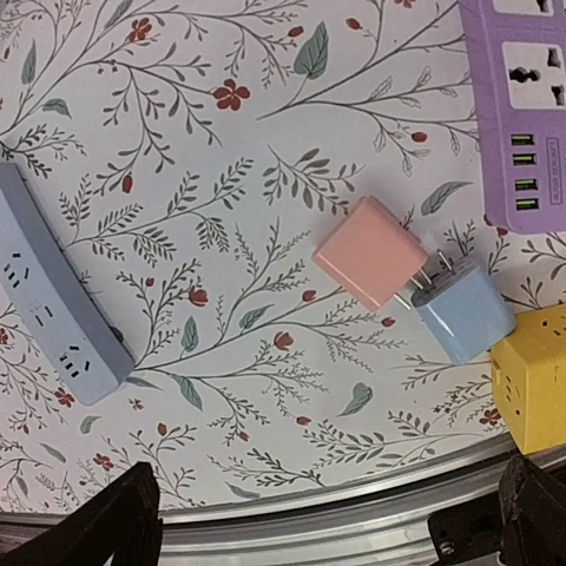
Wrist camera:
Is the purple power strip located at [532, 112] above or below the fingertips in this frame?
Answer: Above.
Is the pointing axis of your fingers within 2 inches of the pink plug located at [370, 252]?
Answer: Yes.
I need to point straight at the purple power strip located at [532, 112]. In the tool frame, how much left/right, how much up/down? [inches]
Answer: Right: 3.9 inches and up: 3.6 inches.
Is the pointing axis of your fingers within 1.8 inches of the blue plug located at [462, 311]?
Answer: No.
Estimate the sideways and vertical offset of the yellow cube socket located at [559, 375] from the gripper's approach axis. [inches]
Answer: Right: 4.4 inches and down: 0.9 inches.
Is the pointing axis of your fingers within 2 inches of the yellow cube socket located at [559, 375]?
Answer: No.
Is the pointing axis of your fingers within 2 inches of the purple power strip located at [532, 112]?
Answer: No.
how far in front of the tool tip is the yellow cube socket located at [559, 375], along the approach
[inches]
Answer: 2.7 inches.
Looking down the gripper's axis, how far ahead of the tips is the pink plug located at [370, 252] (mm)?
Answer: 114 millimeters.
